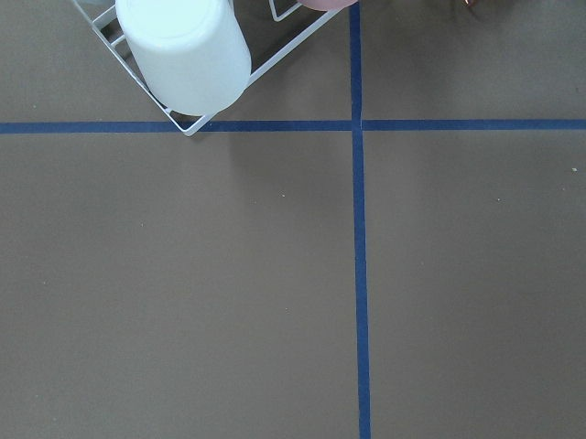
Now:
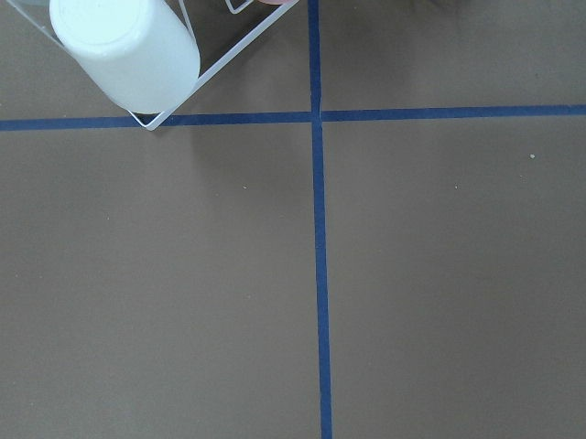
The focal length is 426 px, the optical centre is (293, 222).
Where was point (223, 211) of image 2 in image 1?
[261, 219]
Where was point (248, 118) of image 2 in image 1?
[288, 125]
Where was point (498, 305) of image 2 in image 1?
[542, 322]
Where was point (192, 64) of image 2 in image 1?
[245, 66]
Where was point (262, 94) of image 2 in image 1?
[302, 102]
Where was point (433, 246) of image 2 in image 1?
[475, 259]
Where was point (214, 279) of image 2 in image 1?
[250, 289]
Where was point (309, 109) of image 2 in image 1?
[349, 117]
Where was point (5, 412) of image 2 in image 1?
[25, 426]
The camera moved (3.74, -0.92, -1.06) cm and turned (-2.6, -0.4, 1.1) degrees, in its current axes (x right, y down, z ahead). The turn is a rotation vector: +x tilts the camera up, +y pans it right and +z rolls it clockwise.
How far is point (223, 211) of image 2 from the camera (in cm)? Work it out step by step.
Match in image 1: (261, 219)
Lens distortion: small
Corrected for the turn = (261, 219) rotated by (2.6, 0.4, -1.1) degrees = (264, 200)
Parallax in x = 264 - 223 = 41 px
Pixels from centre = 264 - 293 = -29 px
Depth = (focal length * move right - pixels from centre * move ahead) / parallax = (426 * 3.74 - (-29) * (-1.06)) / 41 = (1593.24 - 30.74) / 41 = 1562.5 / 41 = 38.1 cm
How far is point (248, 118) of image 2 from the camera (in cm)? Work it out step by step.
Match in image 1: (288, 125)
Lens distortion: small
Corrected for the turn = (288, 125) rotated by (2.6, 0.4, -1.1) degrees = (289, 105)
Parallax in x = 289 - 248 = 41 px
Pixels from centre = 289 - 293 = -4 px
Depth = (focal length * move right - pixels from centre * move ahead) / parallax = (426 * 3.74 - (-4) * (-1.06)) / 41 = (1593.24 - 4.24) / 41 = 1589 / 41 = 38.8 cm
